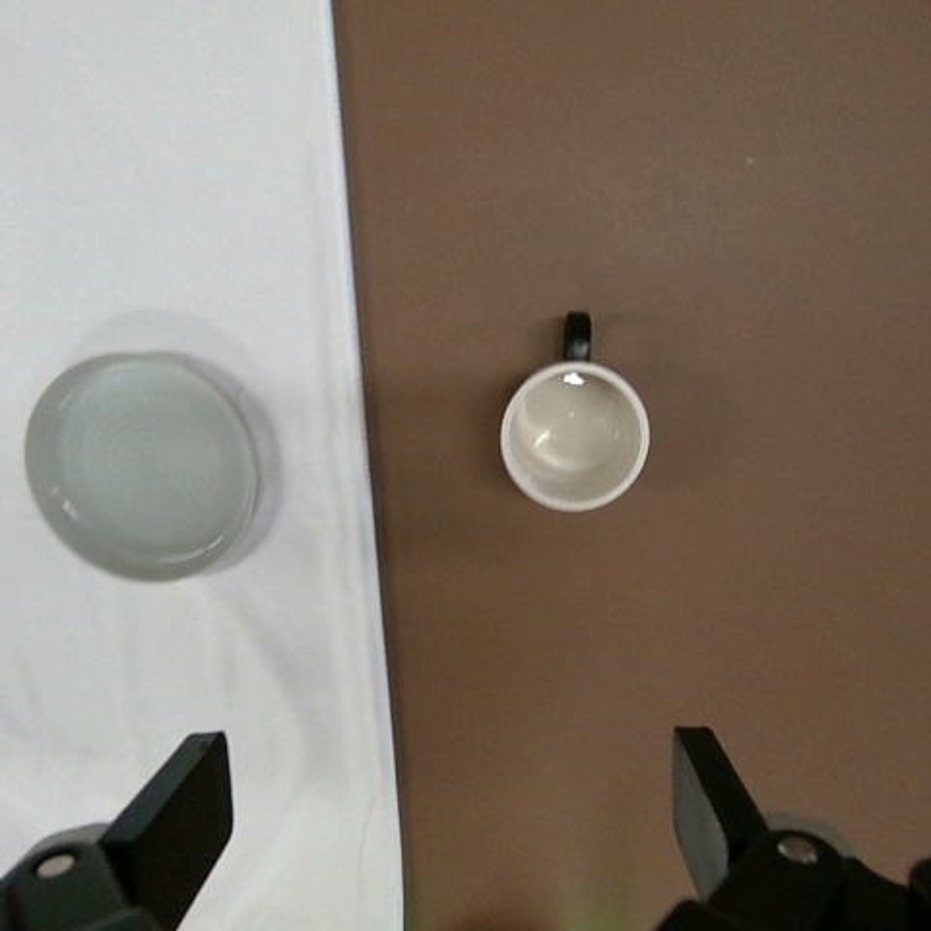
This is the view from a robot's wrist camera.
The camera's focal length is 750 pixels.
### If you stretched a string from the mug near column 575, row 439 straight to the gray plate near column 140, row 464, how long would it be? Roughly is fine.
0.34 metres

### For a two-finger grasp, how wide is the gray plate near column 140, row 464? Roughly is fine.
0.19 metres

